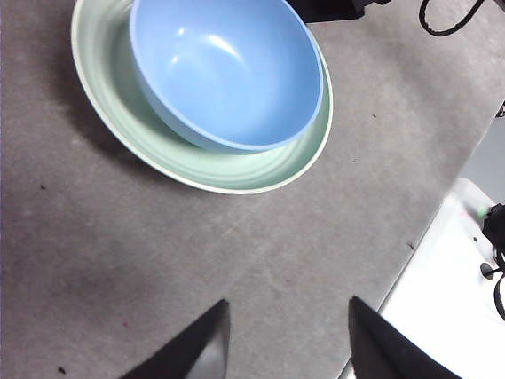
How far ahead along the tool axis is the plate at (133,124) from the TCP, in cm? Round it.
21

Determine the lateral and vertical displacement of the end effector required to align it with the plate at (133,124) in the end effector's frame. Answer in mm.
left 124 / up 25

